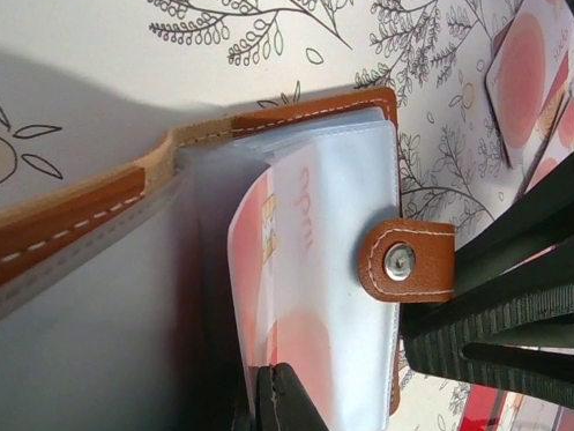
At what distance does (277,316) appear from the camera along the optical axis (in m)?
0.105

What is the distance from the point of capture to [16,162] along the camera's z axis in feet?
0.233

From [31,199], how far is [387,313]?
0.329ft

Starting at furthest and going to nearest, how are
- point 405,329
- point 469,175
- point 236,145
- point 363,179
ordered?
1. point 469,175
2. point 405,329
3. point 363,179
4. point 236,145

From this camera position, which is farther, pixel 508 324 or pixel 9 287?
pixel 508 324

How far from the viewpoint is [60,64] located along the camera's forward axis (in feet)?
0.241

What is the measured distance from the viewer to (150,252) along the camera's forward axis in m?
0.087

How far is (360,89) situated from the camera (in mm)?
132

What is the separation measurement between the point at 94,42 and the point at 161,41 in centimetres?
1.3

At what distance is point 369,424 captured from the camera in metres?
0.149

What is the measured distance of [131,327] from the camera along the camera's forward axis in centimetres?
8.4

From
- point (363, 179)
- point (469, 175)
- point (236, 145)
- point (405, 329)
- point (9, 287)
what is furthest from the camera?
point (469, 175)

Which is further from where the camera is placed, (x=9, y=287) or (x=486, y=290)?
(x=486, y=290)

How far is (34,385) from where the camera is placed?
2.83 inches

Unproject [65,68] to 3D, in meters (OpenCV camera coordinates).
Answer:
(-0.034, -0.023, 0.074)

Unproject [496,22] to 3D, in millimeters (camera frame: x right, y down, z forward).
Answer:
(76, -71, 188)

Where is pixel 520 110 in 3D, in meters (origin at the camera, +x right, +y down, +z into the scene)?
(0.098, -0.044, 0.217)

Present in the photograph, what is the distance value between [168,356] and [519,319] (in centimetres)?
9.6

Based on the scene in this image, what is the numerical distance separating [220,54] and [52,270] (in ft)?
0.167

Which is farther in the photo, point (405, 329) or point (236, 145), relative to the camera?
point (405, 329)

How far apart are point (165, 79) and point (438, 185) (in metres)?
0.114

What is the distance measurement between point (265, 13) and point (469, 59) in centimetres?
10.1

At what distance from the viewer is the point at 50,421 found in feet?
0.243
